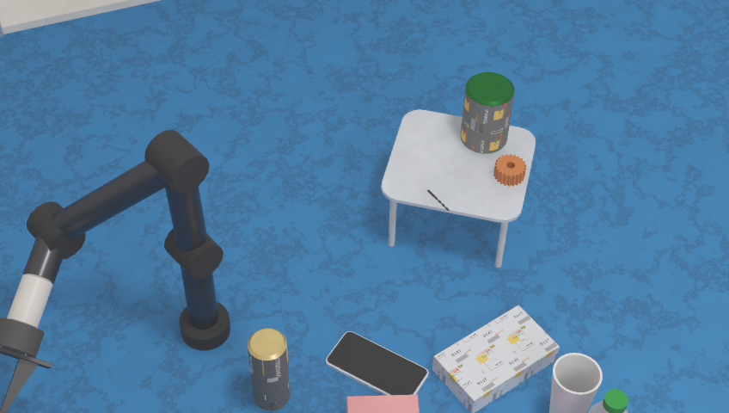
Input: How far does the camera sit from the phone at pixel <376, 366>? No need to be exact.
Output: 6 ft
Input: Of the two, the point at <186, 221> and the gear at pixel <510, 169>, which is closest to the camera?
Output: the point at <186, 221>
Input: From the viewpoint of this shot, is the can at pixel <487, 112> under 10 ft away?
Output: yes
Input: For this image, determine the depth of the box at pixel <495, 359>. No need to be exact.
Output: 5 ft
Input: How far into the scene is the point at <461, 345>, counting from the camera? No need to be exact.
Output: 6 ft
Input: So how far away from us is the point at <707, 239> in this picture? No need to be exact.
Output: 6 ft
